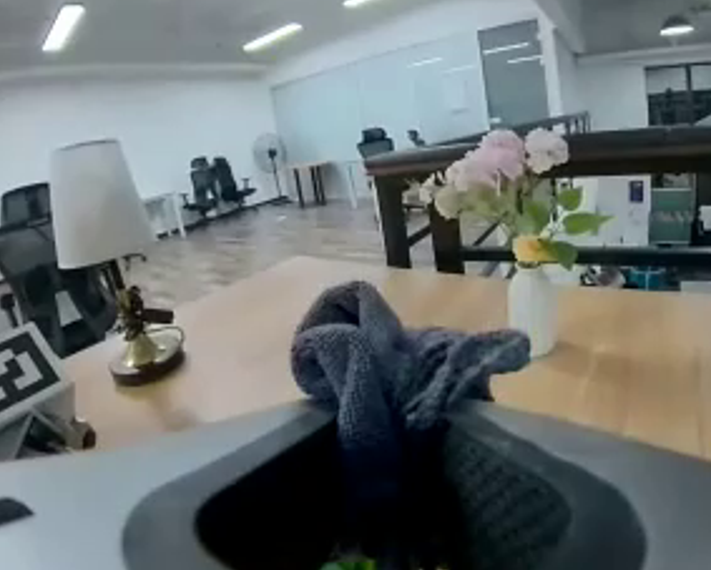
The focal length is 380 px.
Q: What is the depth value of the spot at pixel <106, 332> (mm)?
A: Roughly 1718 mm
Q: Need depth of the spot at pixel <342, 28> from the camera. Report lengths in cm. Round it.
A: Roughly 476 cm
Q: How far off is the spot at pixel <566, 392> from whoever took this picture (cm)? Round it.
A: Roughly 40 cm
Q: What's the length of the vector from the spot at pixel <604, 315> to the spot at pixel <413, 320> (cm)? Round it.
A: Roughly 30 cm
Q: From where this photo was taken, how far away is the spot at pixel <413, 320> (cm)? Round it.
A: Roughly 63 cm
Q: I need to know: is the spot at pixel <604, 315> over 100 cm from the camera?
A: No
